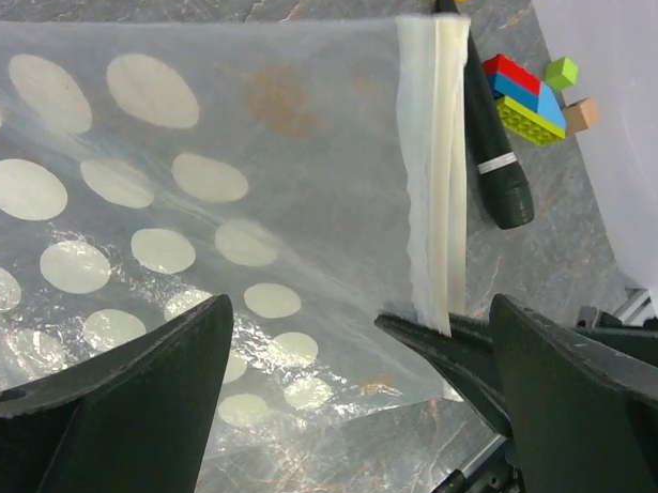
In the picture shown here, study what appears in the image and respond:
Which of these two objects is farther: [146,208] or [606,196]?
[606,196]

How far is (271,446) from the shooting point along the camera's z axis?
348 mm

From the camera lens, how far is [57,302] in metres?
0.277

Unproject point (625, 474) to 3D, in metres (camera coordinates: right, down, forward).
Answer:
(0.046, 0.036, 0.068)

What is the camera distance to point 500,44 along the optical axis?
0.489 m

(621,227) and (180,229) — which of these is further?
(621,227)

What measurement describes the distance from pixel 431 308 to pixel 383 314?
0.085ft

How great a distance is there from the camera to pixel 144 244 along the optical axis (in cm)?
27.8

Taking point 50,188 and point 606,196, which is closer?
point 50,188

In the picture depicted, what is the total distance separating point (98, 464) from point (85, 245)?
22.0cm

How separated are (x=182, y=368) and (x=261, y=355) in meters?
0.222

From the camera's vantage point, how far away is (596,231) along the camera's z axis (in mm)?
550

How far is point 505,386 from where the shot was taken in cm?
12.8

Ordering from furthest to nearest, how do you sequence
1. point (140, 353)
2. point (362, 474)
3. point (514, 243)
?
point (514, 243), point (362, 474), point (140, 353)

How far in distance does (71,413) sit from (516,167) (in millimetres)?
435

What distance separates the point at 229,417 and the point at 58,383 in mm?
266

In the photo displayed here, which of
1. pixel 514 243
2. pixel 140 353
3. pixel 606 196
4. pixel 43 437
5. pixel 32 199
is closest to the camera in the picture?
pixel 43 437

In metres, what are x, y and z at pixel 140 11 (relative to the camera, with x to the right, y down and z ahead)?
(-0.128, -0.161, 0.326)

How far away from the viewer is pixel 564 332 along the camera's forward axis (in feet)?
0.346

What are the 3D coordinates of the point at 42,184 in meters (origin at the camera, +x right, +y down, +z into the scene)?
(-0.154, -0.034, 0.262)

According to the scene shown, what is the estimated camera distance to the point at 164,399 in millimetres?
101

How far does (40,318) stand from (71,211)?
0.219 ft

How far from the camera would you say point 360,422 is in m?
0.383
